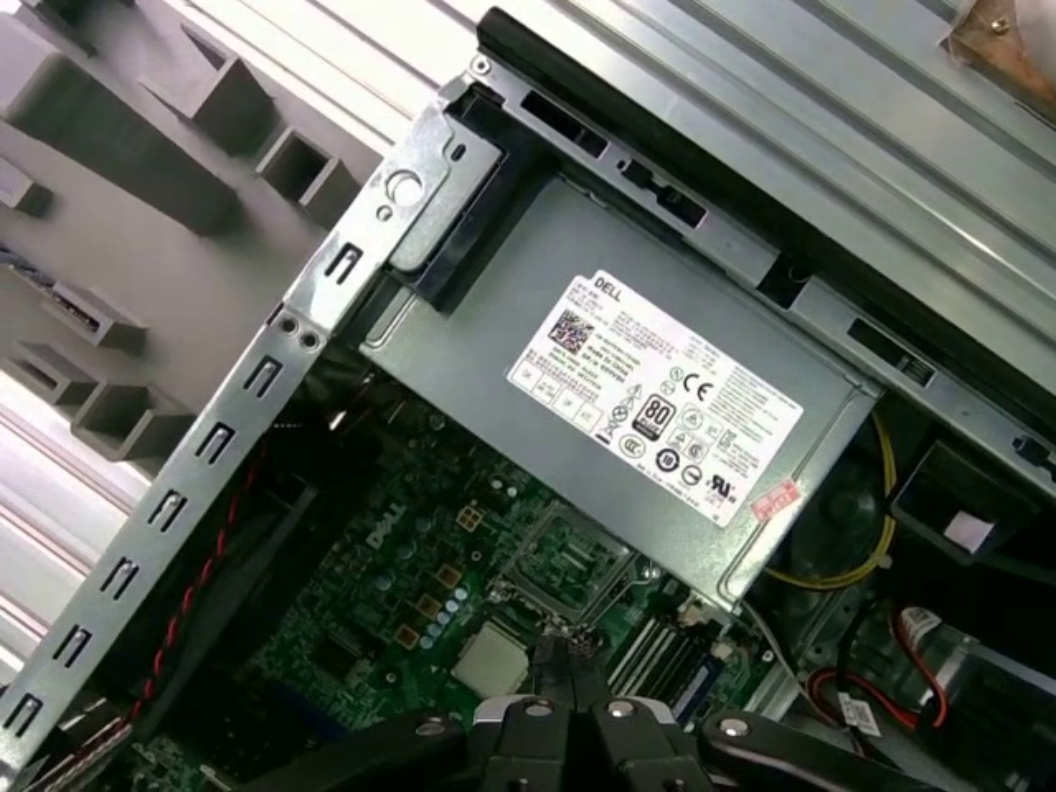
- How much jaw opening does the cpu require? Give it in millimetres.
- about 34 mm
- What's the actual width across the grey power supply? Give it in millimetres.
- about 79 mm
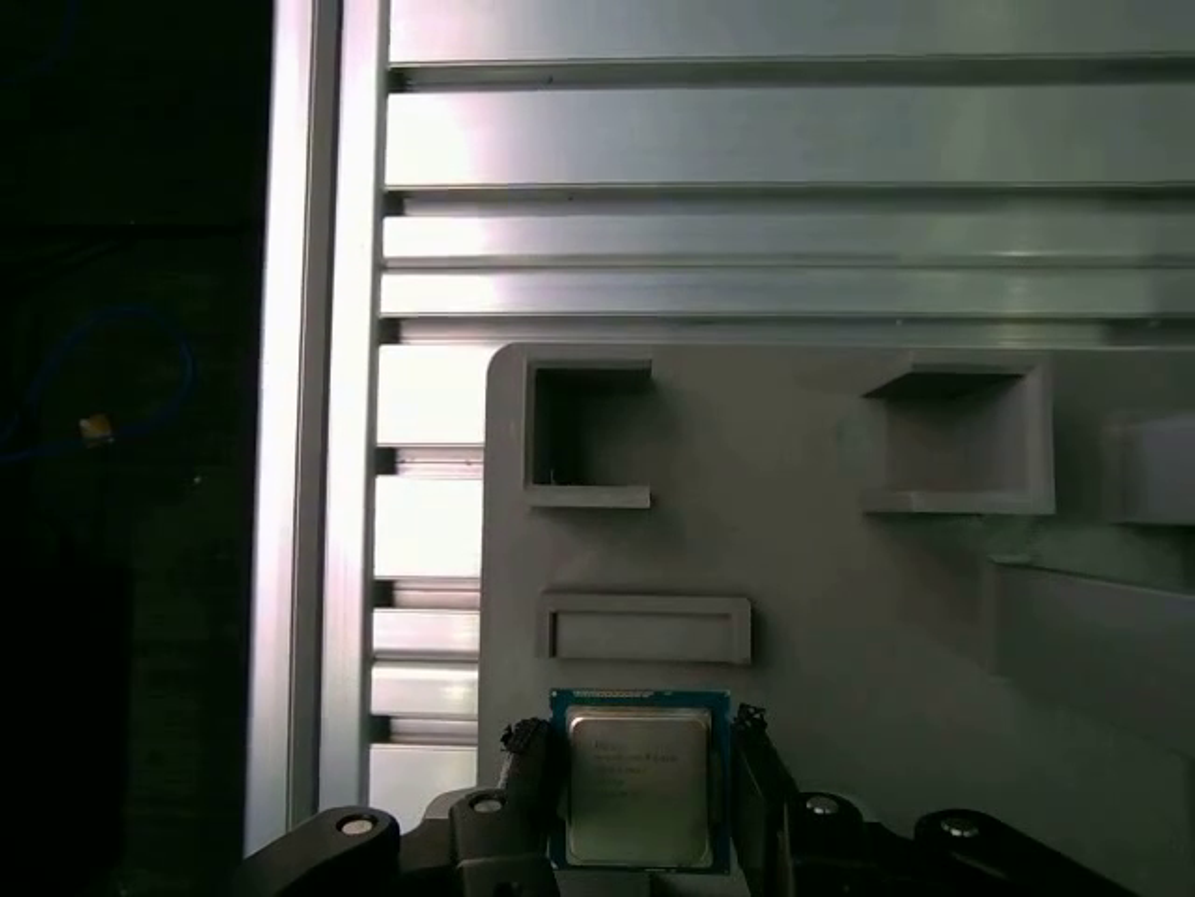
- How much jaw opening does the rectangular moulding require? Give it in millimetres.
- about 19 mm
